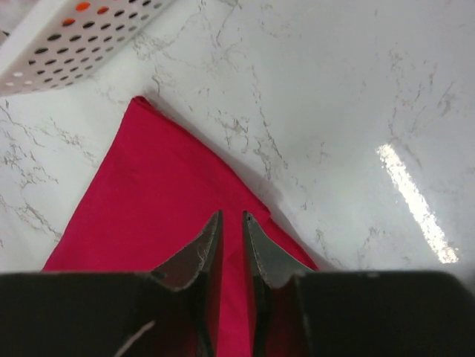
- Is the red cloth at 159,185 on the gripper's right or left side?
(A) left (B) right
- A
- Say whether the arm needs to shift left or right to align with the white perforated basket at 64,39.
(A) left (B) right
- A
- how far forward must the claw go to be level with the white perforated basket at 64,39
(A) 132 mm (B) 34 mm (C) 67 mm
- C
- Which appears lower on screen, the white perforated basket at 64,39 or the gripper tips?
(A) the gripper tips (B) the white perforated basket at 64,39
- A
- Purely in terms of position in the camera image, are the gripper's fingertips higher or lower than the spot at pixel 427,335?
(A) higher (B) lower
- A
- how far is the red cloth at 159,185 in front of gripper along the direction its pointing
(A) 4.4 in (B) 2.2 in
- B
